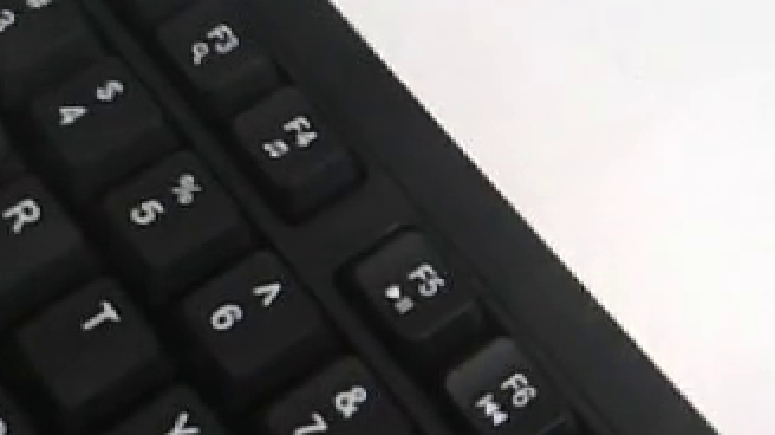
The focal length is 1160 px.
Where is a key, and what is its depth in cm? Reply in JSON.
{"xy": [256, 327], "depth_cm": 14.9}
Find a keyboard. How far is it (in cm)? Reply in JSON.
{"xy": [74, 306], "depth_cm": 15.0}
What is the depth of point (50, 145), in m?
0.159
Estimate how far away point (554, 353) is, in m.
0.149
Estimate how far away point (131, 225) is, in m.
0.154
